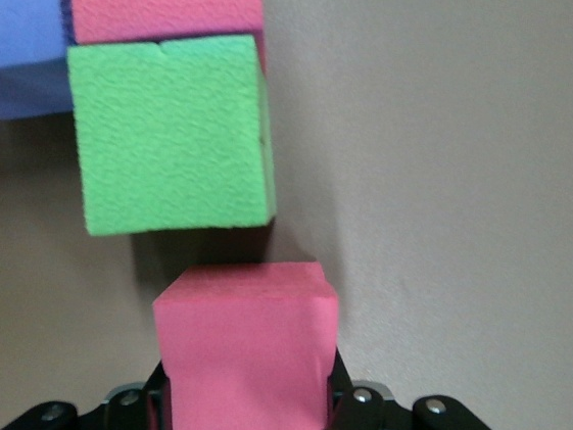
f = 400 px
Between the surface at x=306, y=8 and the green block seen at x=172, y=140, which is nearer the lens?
green block seen at x=172, y=140
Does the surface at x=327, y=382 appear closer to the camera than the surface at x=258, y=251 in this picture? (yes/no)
yes
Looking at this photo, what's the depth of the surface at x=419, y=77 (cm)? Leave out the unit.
18.5
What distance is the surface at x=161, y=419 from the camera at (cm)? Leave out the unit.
11.9
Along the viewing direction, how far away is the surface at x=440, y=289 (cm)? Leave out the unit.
19.0
